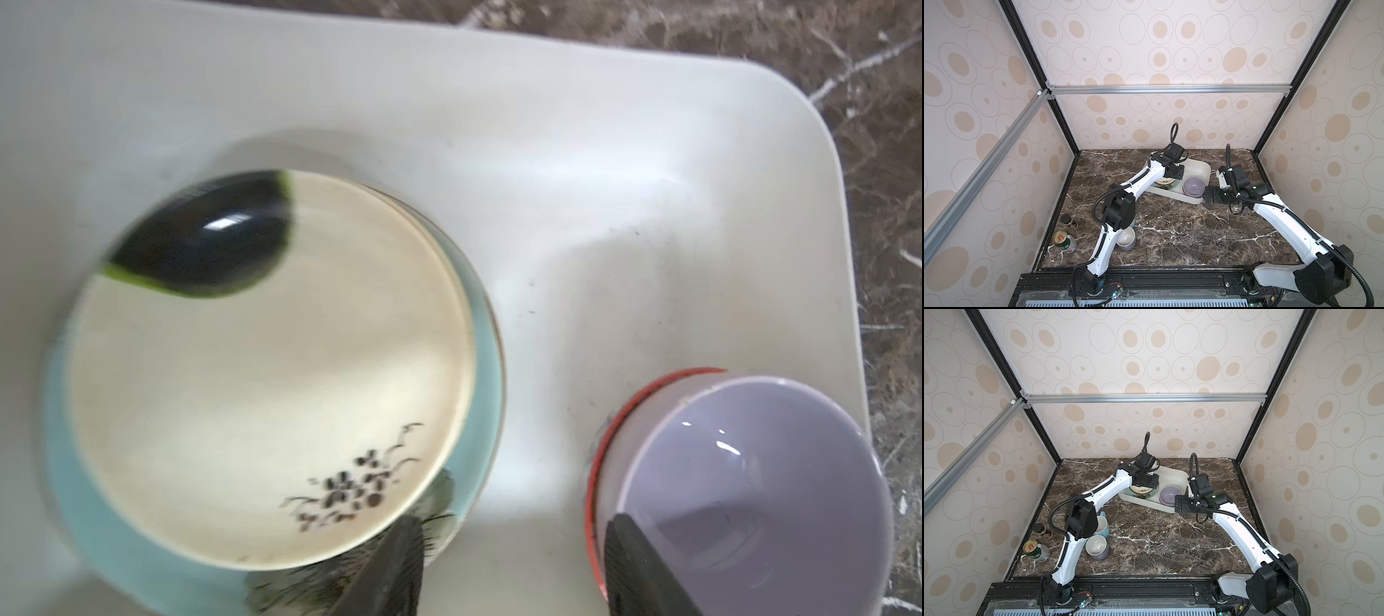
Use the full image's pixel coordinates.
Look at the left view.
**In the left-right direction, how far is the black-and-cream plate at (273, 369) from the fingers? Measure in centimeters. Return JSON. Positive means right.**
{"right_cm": -10.4}

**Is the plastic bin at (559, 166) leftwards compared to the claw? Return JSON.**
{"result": false}

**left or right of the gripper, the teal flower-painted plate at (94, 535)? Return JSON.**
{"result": "left"}

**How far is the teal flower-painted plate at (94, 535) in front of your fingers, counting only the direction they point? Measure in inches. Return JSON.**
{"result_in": 1.7}

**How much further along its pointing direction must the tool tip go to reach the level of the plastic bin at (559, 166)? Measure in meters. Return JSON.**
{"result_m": 0.185}

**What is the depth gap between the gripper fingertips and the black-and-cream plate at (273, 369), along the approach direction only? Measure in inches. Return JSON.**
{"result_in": 3.1}

